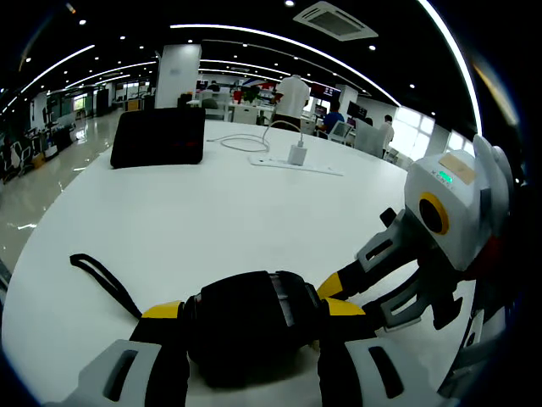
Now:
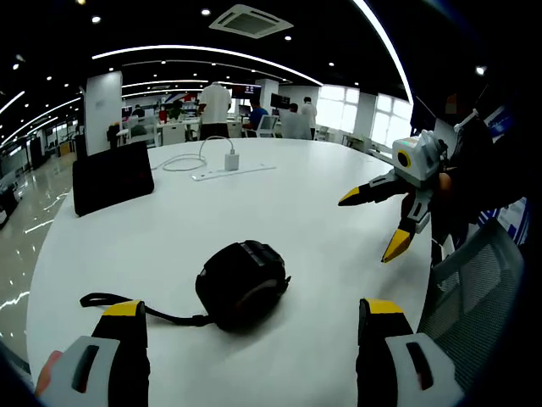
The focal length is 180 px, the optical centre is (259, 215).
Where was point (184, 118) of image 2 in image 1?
[258, 103]
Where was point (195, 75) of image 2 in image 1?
[276, 64]
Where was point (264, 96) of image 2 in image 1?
[342, 102]
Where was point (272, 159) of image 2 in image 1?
[340, 166]
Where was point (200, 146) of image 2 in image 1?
[265, 130]
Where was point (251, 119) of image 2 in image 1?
[325, 121]
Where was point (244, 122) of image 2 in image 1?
[318, 123]
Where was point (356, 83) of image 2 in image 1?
[433, 113]
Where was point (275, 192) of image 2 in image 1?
[337, 202]
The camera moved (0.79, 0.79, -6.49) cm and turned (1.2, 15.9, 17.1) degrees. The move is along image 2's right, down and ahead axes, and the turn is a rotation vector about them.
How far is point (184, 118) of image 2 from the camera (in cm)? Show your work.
Match in image 1: (258, 103)
Lens distortion: too large to triangulate
Estimated depth: about 316.9 cm
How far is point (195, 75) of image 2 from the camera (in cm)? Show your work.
Match in image 1: (276, 64)
Lens distortion: too large to triangulate
Estimated depth: about 466.3 cm
